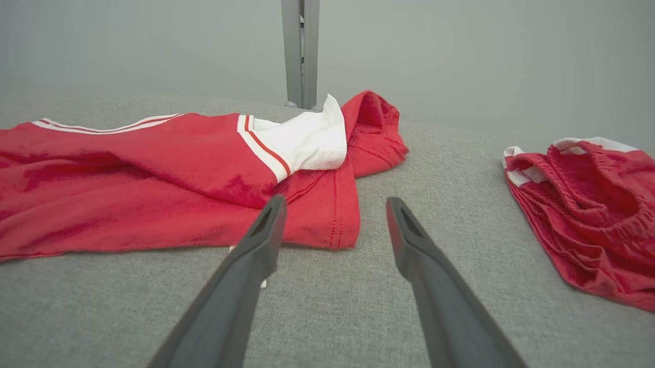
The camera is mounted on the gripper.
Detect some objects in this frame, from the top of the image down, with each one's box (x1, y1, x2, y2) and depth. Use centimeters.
grey metal post: [281, 0, 303, 107]; 54.7 cm
grey metal post: [302, 0, 322, 110]; 59.9 cm

